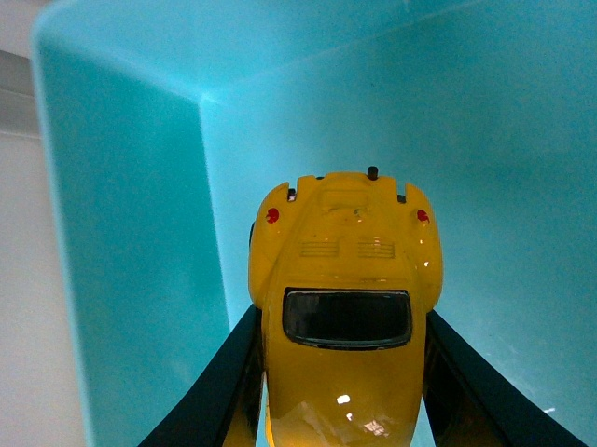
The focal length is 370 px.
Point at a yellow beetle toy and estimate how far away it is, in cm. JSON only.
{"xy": [345, 308], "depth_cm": 7.3}
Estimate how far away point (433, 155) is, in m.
0.198
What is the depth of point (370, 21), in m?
0.195
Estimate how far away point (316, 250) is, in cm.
7.7
